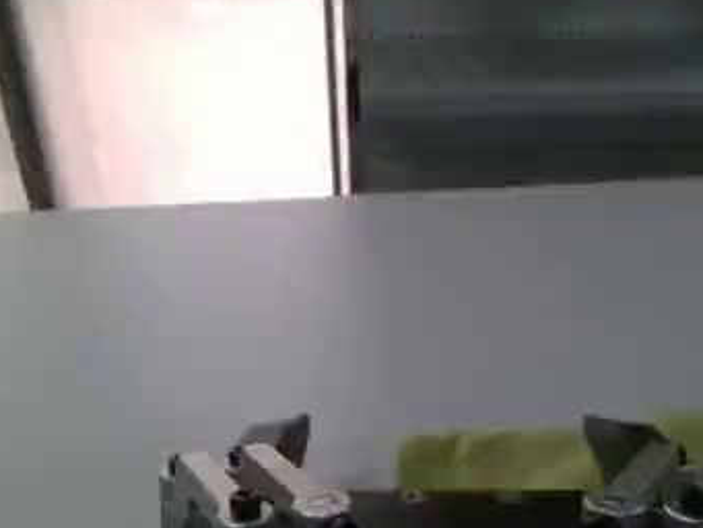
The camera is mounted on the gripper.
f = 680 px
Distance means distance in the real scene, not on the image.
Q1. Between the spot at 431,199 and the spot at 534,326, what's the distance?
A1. 16.7 centimeters.

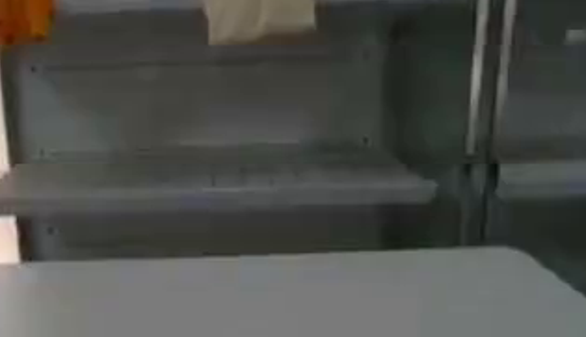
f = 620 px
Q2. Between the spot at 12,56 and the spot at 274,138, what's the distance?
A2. 65.8 centimeters.

